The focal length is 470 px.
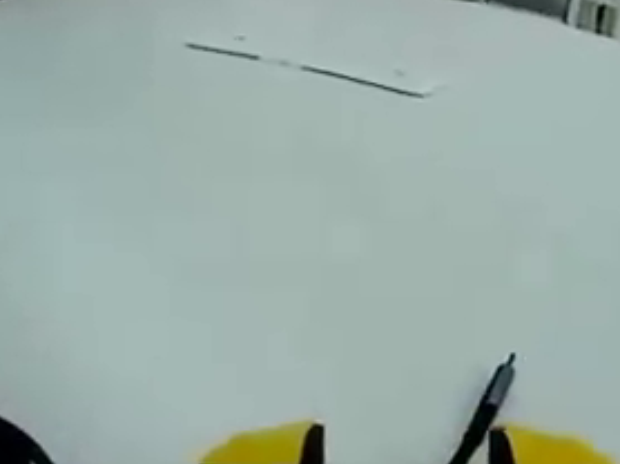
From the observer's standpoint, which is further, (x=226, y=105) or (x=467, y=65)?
(x=467, y=65)

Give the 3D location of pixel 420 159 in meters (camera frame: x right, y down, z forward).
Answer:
(0.067, -0.045, 0.282)

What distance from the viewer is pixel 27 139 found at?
319 mm

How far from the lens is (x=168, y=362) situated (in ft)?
0.525

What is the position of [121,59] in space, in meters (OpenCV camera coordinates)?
(-0.220, -0.190, 0.480)

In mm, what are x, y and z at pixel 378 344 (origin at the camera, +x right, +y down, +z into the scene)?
(24, 41, 166)

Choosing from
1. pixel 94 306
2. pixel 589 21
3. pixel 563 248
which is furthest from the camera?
pixel 589 21

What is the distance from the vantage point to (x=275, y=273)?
0.198 metres

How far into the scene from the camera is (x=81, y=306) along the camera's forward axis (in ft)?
0.594

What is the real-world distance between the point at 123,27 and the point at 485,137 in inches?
22.22

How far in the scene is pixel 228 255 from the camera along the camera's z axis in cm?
20.8

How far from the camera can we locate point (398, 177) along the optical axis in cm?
26.4

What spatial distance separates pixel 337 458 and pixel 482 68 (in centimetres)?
43.2

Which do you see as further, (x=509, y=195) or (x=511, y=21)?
(x=511, y=21)

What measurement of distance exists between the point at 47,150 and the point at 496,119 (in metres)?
0.339

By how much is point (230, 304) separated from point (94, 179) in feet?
0.465

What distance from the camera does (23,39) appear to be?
644mm

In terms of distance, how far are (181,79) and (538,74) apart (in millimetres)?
368

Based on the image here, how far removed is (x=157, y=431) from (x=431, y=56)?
452mm

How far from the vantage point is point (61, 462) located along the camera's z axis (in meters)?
0.124

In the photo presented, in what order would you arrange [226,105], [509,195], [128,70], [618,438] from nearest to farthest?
[618,438] < [509,195] < [226,105] < [128,70]

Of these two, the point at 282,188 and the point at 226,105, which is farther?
the point at 226,105

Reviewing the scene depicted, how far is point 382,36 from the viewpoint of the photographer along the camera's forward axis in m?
0.526
